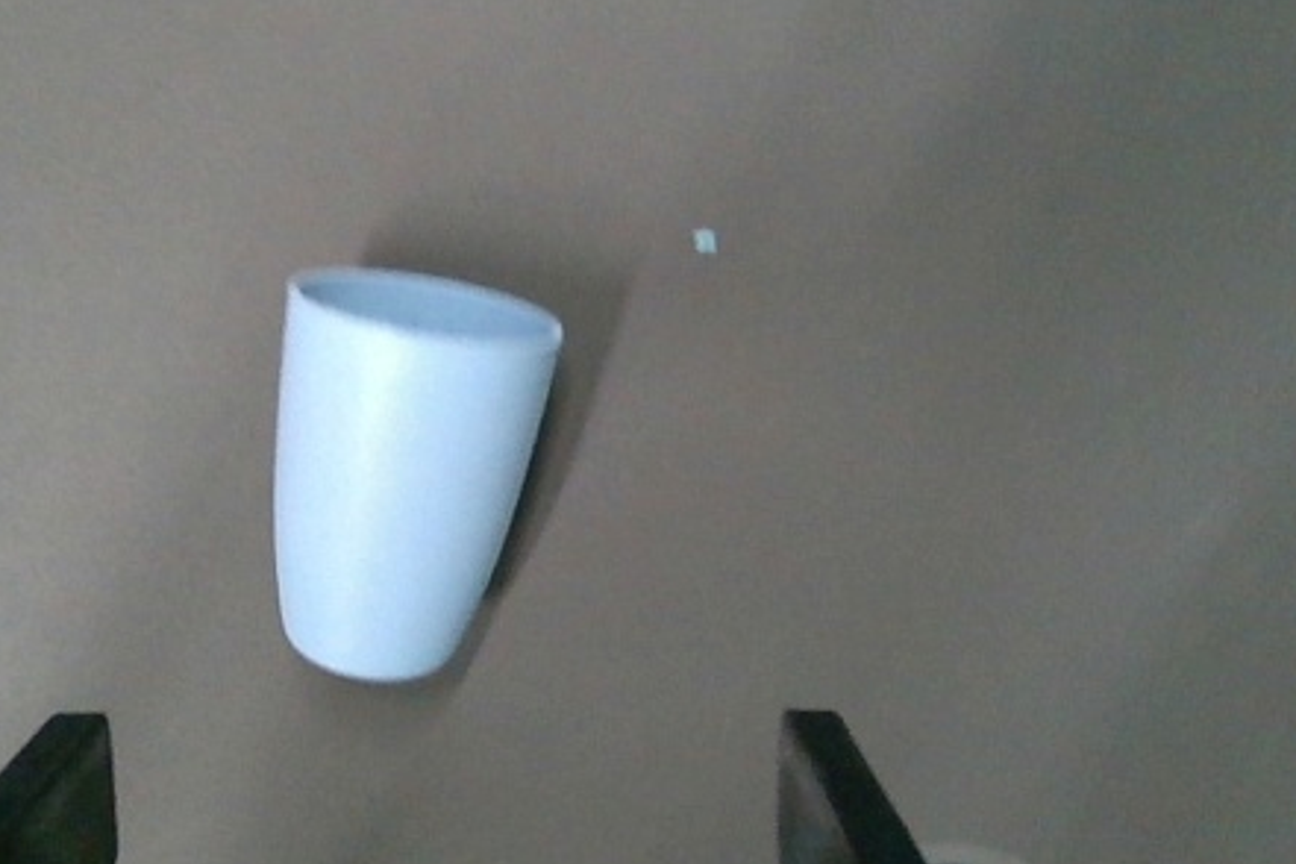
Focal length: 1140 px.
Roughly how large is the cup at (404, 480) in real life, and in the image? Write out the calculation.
True span ~ 12.2 cm
Edge pixels: (379, 683), (430, 275)
Apparent span = sqrt((430 - 379)**2 + (683 - 275)**2) = 411 px
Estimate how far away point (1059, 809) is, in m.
0.392
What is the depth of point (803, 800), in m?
0.135
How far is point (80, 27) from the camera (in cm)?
34.4
